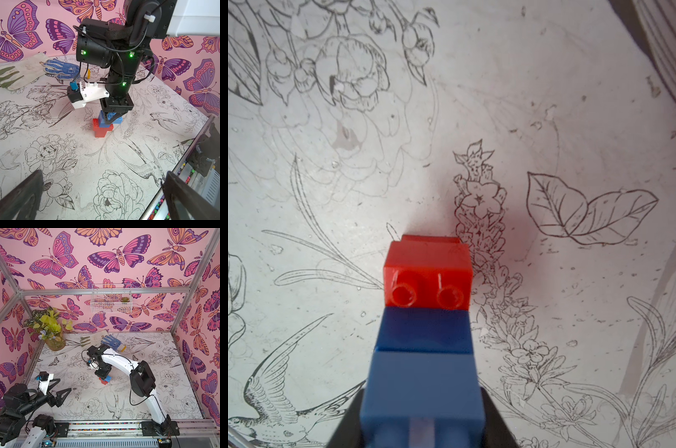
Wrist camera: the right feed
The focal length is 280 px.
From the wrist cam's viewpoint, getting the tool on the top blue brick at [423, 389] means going up.
